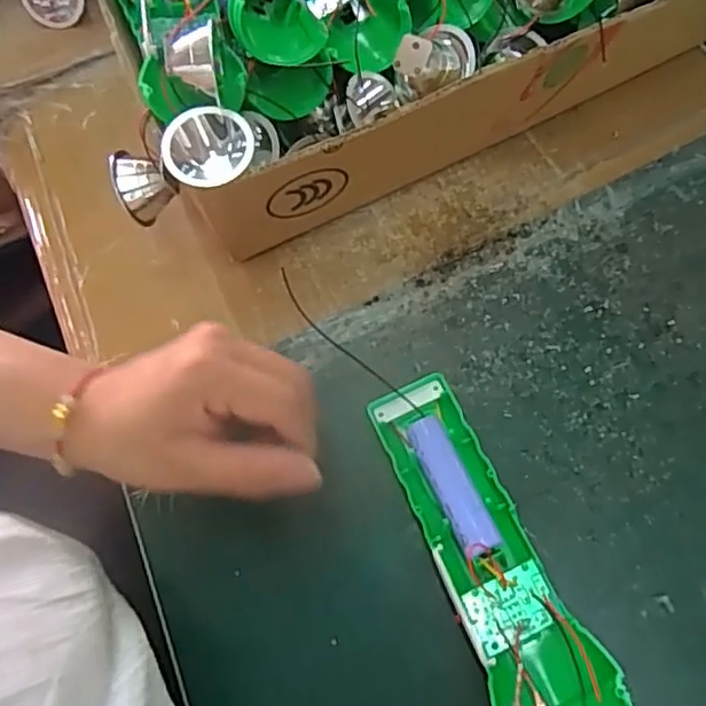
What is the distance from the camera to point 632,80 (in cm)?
39.7

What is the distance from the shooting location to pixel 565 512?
32.1cm

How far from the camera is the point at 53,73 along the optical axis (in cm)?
45.8

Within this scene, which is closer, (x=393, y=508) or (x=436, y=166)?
(x=393, y=508)

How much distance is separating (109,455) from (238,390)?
0.068m

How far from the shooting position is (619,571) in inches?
12.08

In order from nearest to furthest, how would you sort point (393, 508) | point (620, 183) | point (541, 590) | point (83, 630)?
point (83, 630), point (541, 590), point (393, 508), point (620, 183)

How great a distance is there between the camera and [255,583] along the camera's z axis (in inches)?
13.39

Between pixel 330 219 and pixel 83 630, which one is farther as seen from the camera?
pixel 330 219

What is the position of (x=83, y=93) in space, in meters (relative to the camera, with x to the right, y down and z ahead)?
(-0.184, -0.179, 0.461)

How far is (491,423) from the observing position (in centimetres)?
34.4

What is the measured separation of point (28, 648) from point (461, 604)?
16.1cm

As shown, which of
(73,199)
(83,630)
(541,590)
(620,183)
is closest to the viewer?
(83,630)

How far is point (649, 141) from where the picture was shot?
0.379 m

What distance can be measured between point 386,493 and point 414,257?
13.1cm

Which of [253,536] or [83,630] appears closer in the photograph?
[83,630]

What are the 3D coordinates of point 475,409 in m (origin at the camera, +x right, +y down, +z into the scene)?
(0.064, 0.028, 0.348)

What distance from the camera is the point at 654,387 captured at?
0.334 metres

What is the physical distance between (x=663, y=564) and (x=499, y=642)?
0.085 metres

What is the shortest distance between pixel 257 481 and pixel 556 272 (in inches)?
7.78

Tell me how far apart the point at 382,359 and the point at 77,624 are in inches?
7.22

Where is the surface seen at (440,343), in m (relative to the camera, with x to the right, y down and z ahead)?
(0.049, -0.007, 0.366)

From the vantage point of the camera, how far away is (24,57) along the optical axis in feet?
1.516
